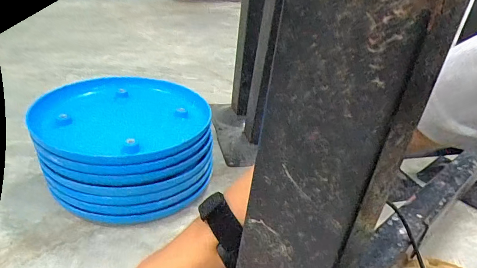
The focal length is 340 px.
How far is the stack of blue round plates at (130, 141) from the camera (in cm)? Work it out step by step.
Endpoints: (31, 140), (213, 140)
True span ≈ 33.5 cm
Apparent span = 213 - 31 = 182 px
Distance = focal length × true span / apparent span = 340 × 33.5 / 182 = 62.6 cm
